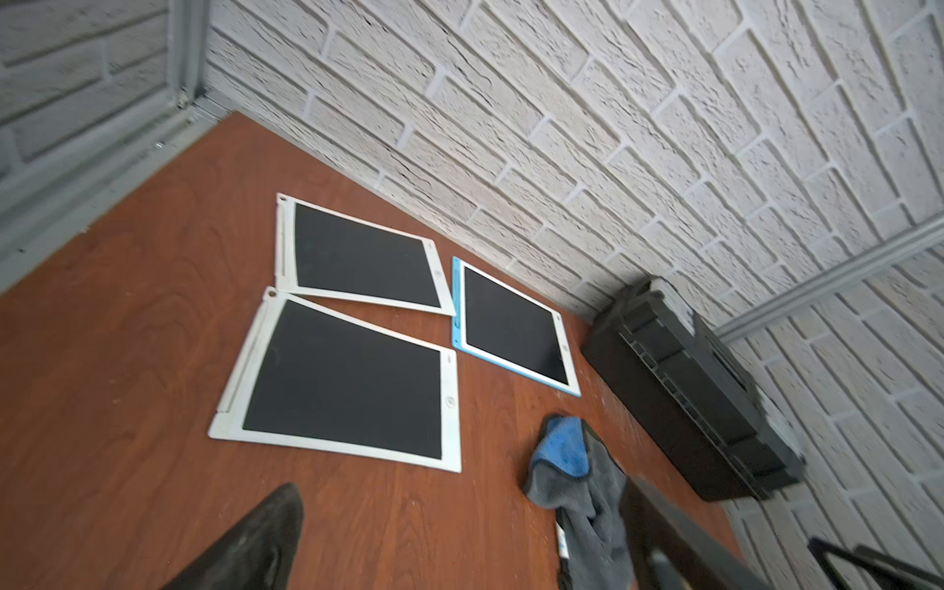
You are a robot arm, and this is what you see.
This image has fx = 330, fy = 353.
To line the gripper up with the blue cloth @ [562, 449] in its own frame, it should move 13cm to the right and 28cm down.
